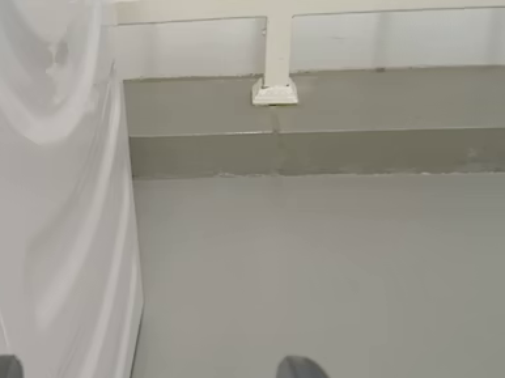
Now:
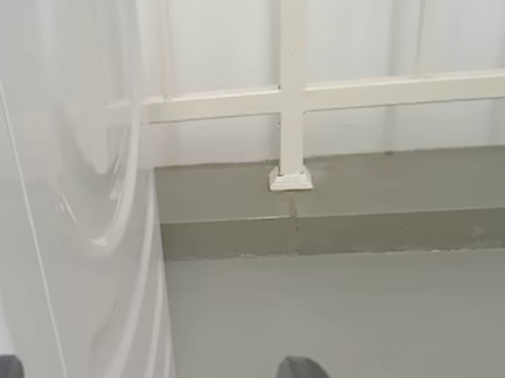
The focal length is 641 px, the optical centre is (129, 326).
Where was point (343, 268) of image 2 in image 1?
[326, 190]
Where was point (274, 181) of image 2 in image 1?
[257, 94]
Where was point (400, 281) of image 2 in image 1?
[386, 205]
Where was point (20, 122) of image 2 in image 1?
out of view
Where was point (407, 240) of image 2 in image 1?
[395, 161]
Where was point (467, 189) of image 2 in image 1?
[462, 108]
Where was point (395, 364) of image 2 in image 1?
[377, 291]
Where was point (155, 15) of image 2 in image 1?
out of view
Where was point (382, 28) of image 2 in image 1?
out of view
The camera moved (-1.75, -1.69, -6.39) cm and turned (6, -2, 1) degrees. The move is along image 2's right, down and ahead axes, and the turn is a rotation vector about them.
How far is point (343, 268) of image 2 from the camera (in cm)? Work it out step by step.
In image 1: (326, 190)
Lens distortion: small
Without the rotation = (326, 190) rotated by (-6, 2, -1) degrees = (345, 254)
Shift in y = 254 - 268 = -14 px
Pixels from centre = 254 - 326 = -72 px
Depth = (focal length × move down - pixels from centre × move ahead) / shift = (641 × (-1.69) - (-72) × (-6.39)) / (-14) = (-1083.29 - 460.08) / (-14) = -1543.37 / (-14) = 110.2 cm
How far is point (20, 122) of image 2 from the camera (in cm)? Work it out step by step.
In image 1: out of view, so can't triangulate
Depth ≈ 28.8 cm
